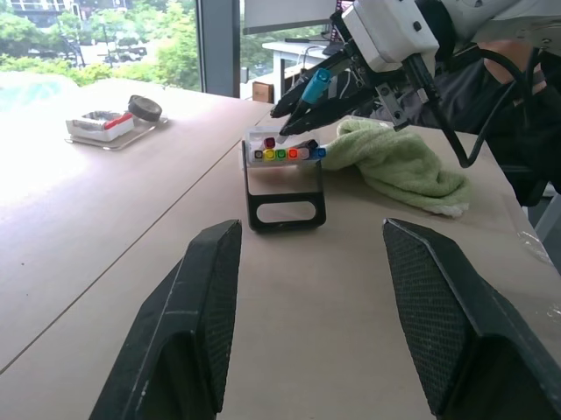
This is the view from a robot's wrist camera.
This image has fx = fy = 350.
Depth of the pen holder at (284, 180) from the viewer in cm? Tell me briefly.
Somewhere near 41.1 cm.
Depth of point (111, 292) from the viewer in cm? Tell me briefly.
Somewhere near 26.2 cm.
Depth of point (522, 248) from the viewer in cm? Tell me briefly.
Somewhere near 34.5 cm.
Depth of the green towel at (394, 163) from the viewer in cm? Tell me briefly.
Somewhere near 39.6 cm.
